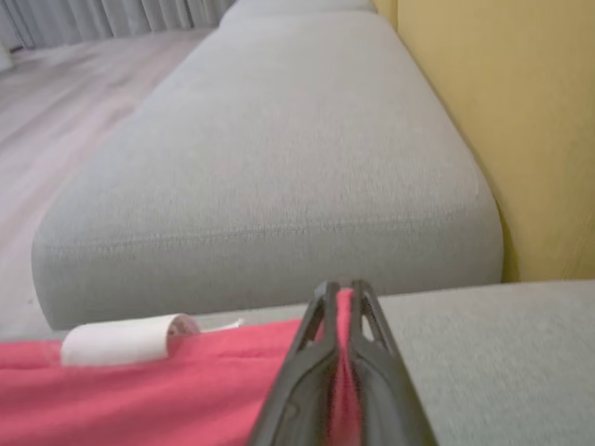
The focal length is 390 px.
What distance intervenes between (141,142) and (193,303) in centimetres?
25.4

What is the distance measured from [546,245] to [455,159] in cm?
14.7

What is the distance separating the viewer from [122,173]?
50.7cm

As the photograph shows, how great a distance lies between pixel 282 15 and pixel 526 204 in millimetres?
1126

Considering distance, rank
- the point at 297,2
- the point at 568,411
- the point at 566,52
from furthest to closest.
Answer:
1. the point at 297,2
2. the point at 566,52
3. the point at 568,411

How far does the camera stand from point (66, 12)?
322.0 cm

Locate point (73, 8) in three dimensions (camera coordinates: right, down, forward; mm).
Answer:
(-1664, -1596, 3207)

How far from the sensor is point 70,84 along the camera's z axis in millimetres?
2303

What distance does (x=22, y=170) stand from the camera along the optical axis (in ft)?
4.775

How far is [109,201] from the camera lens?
1.541 ft

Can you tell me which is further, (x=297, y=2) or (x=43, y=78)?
(x=43, y=78)

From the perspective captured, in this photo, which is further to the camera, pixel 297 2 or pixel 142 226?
pixel 297 2

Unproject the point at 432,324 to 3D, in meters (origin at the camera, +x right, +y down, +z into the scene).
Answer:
(0.090, 0.068, 0.250)

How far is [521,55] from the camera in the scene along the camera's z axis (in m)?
0.407

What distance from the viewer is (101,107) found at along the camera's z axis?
1.921 m

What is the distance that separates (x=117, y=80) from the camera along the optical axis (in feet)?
7.384

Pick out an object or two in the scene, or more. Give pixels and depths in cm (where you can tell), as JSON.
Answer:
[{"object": "garment", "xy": [32, 420]}, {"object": "grey seat cushions", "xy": [291, 158], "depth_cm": 47.7}]

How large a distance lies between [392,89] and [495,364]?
0.521 metres
